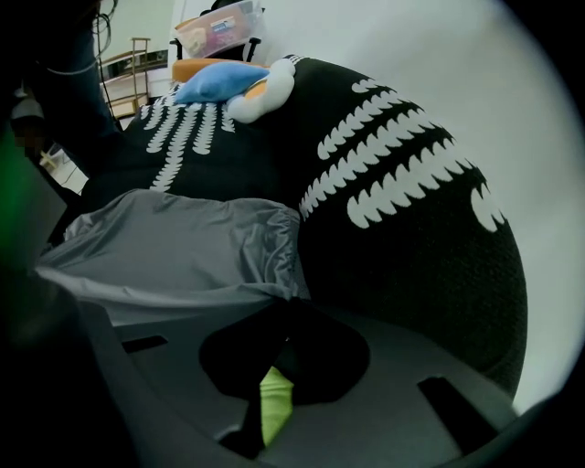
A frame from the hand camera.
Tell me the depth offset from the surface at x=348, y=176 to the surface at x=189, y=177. 2.2 inches.
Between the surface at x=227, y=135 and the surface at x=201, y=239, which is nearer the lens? The surface at x=201, y=239.
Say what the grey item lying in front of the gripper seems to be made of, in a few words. Smooth, thin fabric
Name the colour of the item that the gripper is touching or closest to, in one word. Grey
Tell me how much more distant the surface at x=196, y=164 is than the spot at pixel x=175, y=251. 3.6 inches.
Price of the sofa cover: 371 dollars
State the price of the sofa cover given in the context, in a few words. 371 dollars
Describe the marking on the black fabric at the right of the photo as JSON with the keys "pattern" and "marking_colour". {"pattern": "rows of jagged, leaf-like shapes", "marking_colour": "white"}
